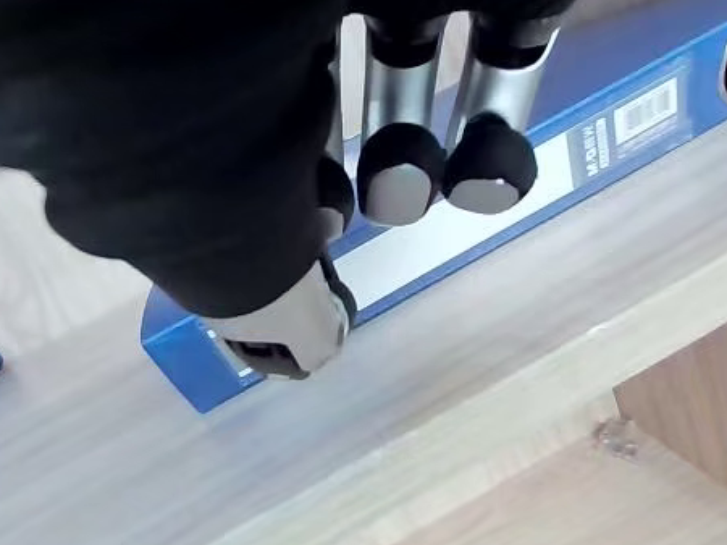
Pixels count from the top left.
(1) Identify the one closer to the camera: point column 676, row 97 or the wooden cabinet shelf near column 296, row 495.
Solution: wooden cabinet shelf near column 296, row 495
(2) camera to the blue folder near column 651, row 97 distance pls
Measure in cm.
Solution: 19.8
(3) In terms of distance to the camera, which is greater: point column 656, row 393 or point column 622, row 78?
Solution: point column 656, row 393
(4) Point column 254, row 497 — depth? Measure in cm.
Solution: 13.0
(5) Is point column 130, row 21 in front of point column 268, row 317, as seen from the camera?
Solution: yes
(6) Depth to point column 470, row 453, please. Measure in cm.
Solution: 14.1
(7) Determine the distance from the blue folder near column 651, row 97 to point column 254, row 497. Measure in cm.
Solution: 20.1
